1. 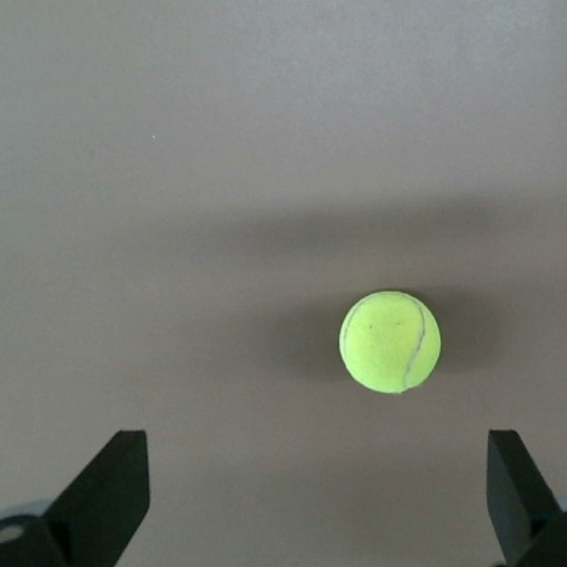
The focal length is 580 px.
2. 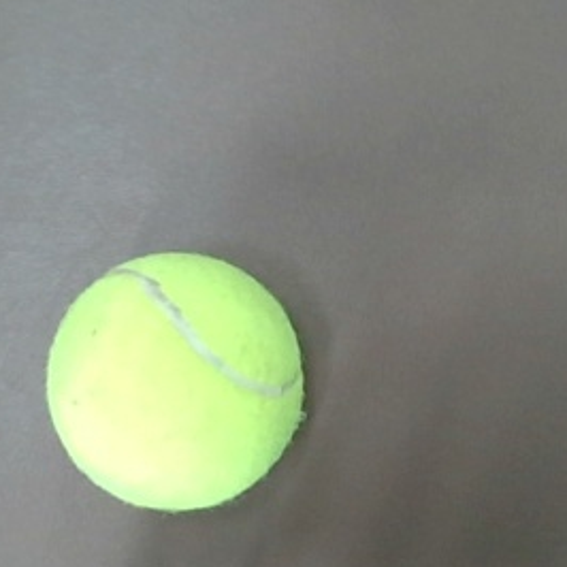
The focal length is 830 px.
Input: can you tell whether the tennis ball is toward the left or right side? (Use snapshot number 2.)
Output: left
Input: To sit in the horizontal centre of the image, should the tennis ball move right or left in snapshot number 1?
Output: left
